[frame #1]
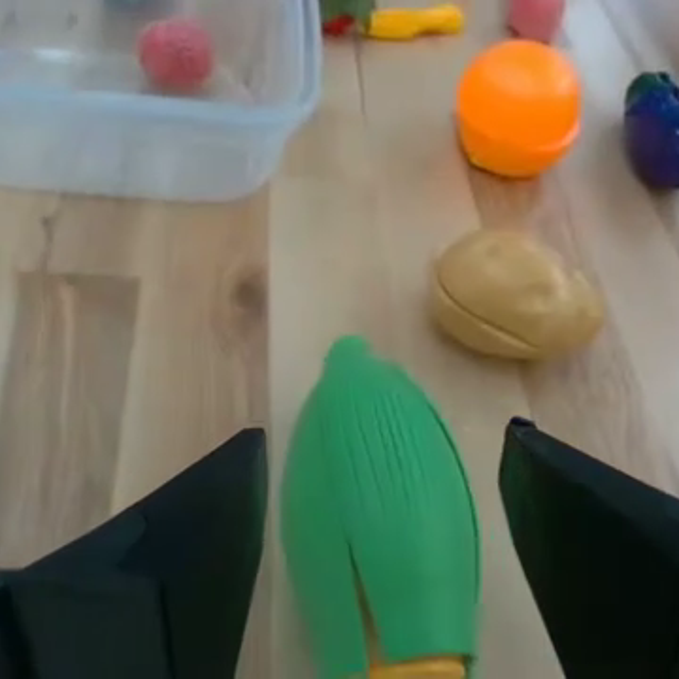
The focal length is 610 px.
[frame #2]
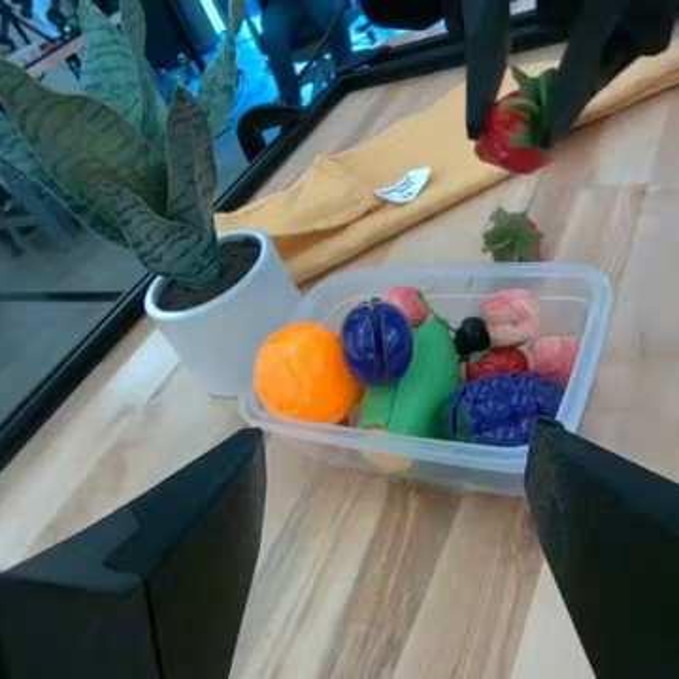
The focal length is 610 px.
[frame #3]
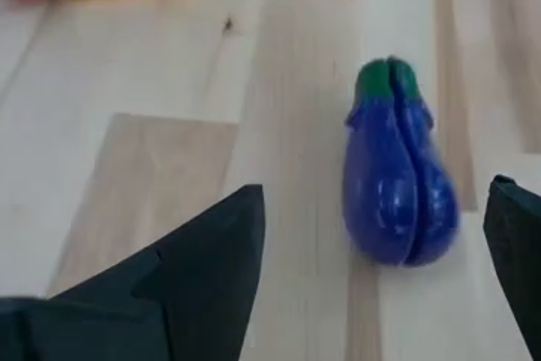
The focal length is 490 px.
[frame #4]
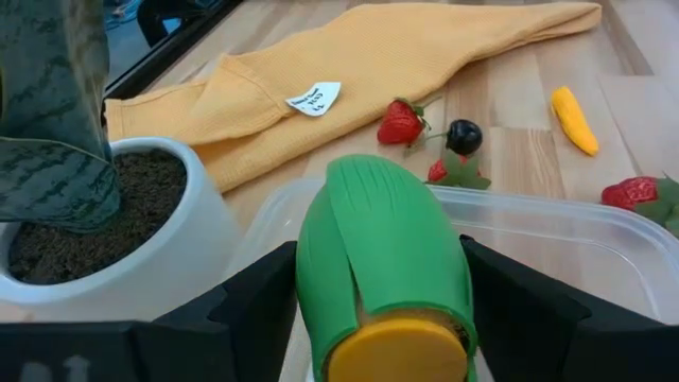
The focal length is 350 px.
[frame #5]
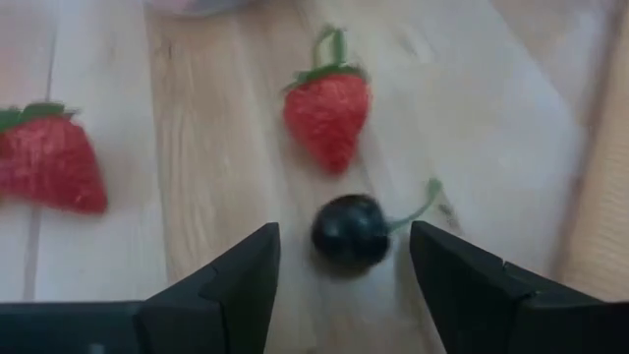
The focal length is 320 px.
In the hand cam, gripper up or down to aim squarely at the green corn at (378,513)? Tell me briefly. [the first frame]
Down.
